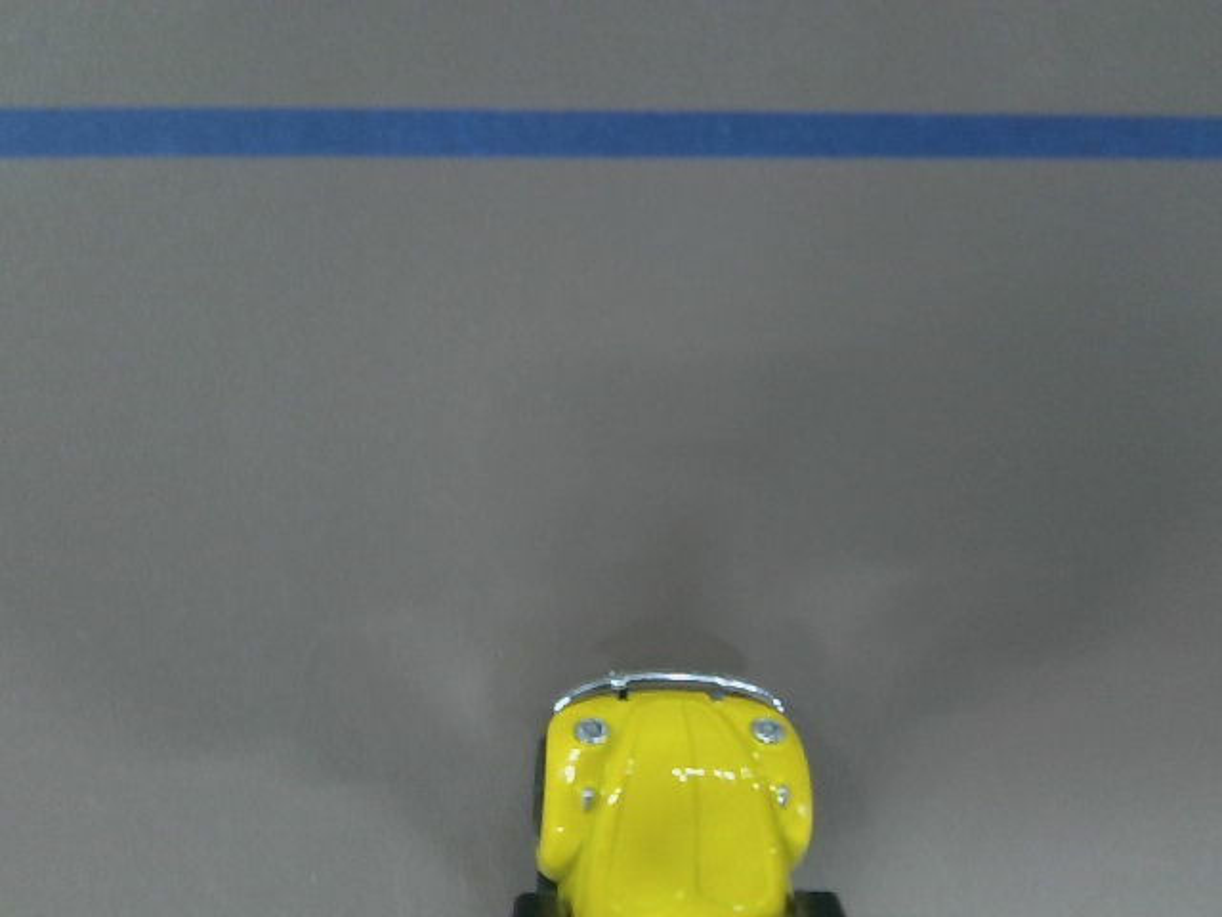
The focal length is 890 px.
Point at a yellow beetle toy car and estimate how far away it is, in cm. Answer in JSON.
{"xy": [673, 782], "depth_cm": 13.4}
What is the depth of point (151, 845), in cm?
16.3
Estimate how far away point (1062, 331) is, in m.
0.19
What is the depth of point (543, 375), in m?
0.18
